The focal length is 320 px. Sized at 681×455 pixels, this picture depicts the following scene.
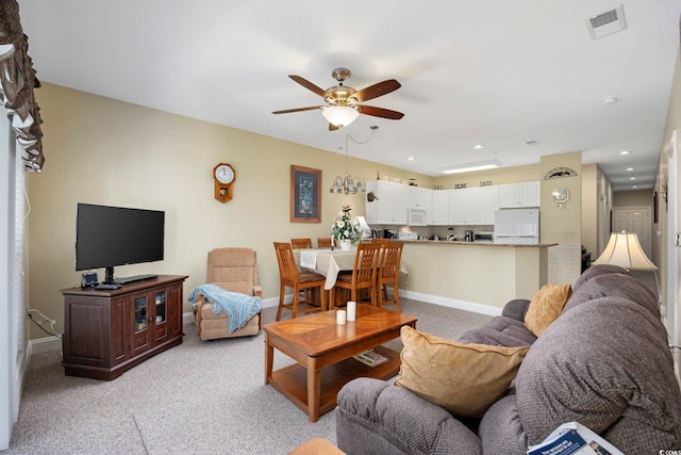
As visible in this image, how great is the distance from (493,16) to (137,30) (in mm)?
2487

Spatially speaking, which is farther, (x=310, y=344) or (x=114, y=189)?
(x=114, y=189)

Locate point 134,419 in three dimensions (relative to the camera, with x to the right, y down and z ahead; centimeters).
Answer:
(-131, 122, 200)

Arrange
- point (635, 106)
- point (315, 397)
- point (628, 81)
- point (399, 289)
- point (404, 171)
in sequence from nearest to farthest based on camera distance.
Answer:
point (315, 397), point (628, 81), point (635, 106), point (399, 289), point (404, 171)

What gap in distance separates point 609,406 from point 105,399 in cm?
285

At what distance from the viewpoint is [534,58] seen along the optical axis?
2.58 meters

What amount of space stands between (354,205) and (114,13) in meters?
4.66

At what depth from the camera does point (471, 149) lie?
17.9 ft

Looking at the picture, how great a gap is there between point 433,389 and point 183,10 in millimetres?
2595

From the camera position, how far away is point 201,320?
3.24m

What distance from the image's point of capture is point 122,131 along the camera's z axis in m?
3.52

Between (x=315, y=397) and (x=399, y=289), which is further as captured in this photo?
(x=399, y=289)

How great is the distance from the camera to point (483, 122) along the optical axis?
13.4 ft

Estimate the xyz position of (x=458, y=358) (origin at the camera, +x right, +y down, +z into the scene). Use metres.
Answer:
(0.40, 0.44, 1.07)

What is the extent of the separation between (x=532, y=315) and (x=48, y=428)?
322cm

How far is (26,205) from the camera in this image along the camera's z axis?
9.18 ft

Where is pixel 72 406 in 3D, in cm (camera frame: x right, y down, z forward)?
(-181, 121, 213)

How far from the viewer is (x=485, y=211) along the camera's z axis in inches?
279

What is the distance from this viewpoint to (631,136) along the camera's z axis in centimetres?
461

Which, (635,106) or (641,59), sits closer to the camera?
(641,59)

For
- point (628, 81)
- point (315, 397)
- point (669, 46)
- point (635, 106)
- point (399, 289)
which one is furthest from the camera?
point (399, 289)

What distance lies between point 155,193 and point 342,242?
8.07 feet

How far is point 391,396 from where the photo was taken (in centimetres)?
115
